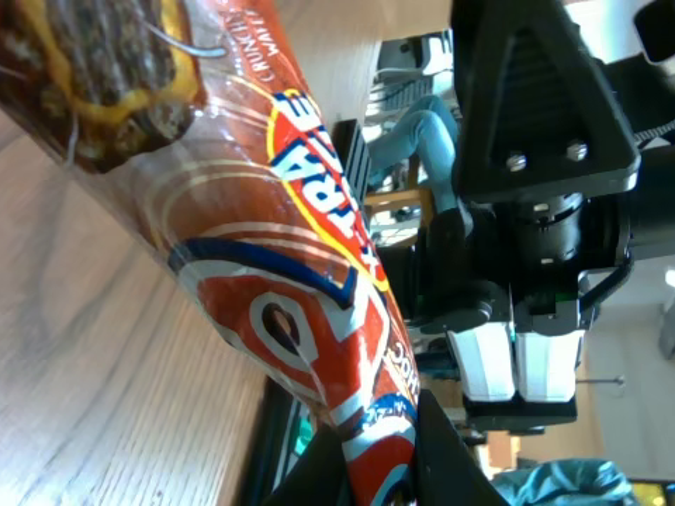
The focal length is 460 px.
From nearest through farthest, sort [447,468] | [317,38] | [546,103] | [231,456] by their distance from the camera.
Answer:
[447,468], [546,103], [231,456], [317,38]

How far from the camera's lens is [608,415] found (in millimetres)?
3293

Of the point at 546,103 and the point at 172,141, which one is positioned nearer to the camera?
the point at 172,141

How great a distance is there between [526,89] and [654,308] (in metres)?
4.138

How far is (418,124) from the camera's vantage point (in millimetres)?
1520

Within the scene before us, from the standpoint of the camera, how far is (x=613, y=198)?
0.251 m

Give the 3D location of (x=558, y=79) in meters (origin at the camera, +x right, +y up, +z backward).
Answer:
(0.071, 0.056, -0.141)

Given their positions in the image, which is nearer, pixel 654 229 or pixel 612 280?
pixel 654 229

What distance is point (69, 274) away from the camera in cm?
18.7

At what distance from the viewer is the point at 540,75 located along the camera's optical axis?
5.56 inches

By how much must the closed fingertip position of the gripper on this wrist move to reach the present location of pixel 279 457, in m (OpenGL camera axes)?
(-0.044, -0.096, -0.198)

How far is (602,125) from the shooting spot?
0.147m

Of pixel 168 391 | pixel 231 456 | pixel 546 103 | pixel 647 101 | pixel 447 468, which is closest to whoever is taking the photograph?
pixel 447 468

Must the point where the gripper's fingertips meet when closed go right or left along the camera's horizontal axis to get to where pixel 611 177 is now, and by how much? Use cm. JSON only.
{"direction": "right", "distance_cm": 9.2}

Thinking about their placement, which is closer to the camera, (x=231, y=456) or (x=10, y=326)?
(x=10, y=326)

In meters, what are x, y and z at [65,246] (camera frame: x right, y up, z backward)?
(-0.105, 0.002, -0.187)

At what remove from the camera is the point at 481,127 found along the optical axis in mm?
157

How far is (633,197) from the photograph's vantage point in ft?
0.811

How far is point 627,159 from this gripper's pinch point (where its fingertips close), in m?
0.128

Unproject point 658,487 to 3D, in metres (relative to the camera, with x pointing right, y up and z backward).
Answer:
(2.237, -1.635, -2.957)

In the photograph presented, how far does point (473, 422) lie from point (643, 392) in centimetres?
362.7

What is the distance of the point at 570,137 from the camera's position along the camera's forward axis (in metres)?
0.153

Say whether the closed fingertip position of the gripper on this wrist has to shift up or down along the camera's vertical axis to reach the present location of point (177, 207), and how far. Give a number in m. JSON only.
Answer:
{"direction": "up", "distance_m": 0.041}

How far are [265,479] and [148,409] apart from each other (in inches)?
4.27

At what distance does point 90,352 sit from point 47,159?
7.7 centimetres

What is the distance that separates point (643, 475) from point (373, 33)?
3.696 m
